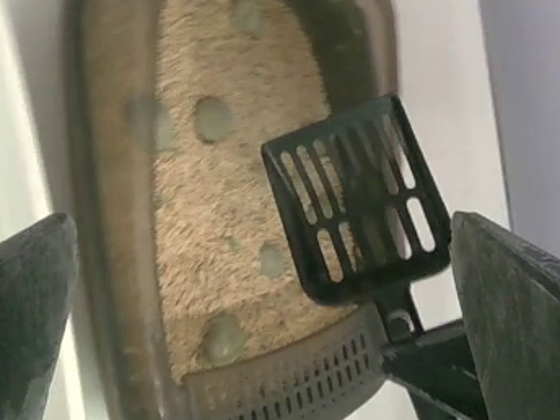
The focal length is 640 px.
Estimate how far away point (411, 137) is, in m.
0.403
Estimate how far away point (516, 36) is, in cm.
80.7
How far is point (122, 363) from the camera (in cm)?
36.2
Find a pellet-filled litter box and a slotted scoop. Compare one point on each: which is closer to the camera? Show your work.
Pellet-filled litter box: at (210, 44), depth ≈ 48.0 cm
Slotted scoop: at (362, 210), depth ≈ 40.5 cm
Comparison: 40.5 < 48.0
Closer to the camera: slotted scoop
